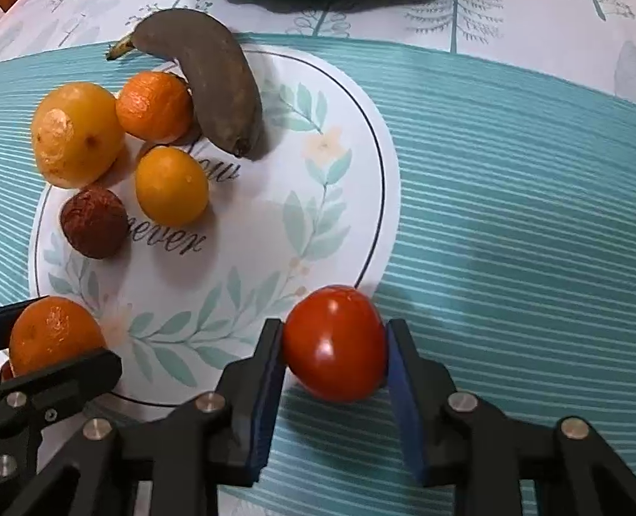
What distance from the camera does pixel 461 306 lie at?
135mm

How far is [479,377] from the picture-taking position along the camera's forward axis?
0.125 metres

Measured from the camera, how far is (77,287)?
0.533 feet

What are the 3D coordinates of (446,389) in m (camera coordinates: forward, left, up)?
(0.086, -0.031, -0.033)

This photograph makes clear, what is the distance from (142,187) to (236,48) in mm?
82

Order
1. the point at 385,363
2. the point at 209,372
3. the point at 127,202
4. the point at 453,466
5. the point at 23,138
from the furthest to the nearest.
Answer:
the point at 23,138
the point at 127,202
the point at 209,372
the point at 385,363
the point at 453,466

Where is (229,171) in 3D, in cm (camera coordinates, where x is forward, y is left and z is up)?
(17.0, 4.1, 4.0)

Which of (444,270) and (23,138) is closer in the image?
(444,270)

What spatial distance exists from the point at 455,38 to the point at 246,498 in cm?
24.7

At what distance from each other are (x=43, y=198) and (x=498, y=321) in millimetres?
249

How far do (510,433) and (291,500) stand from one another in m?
0.090

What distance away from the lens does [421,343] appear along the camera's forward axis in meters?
0.133

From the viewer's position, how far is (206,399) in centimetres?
8.1

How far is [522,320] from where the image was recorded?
129mm

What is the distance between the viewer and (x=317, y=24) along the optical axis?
19.9 centimetres

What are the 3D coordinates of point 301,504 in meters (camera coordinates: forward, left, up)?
(0.119, 0.007, -0.091)

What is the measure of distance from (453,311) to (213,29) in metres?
0.177

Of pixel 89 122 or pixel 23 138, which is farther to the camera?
pixel 23 138

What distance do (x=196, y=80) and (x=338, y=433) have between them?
0.161 meters

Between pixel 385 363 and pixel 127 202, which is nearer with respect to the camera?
pixel 385 363

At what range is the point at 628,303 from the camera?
0.121 meters

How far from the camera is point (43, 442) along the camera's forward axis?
13.7 centimetres

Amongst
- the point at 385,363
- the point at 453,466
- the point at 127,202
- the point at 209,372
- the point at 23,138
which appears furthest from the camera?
the point at 23,138
